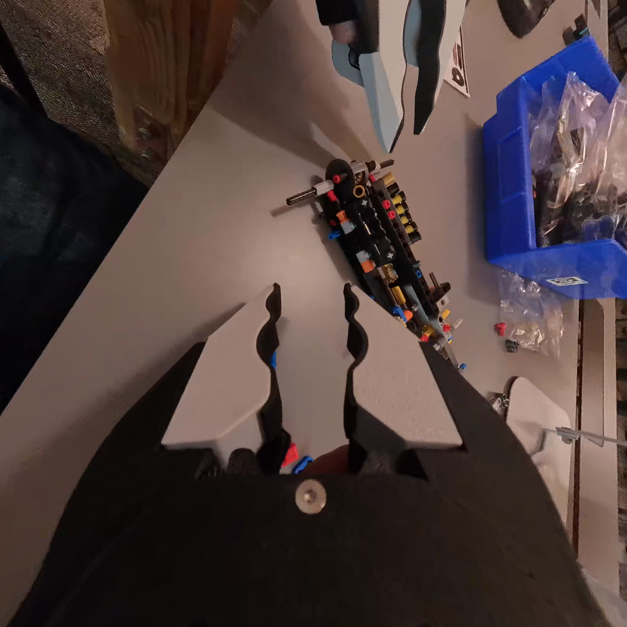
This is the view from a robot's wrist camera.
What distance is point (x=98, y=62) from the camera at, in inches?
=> 31.1 in
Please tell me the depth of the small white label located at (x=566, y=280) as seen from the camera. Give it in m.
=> 0.345 m
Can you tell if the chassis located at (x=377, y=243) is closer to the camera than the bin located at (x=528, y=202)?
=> yes
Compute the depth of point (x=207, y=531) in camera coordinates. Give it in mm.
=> 45 mm
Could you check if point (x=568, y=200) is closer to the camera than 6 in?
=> no
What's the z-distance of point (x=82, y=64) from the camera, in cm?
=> 77.1 cm
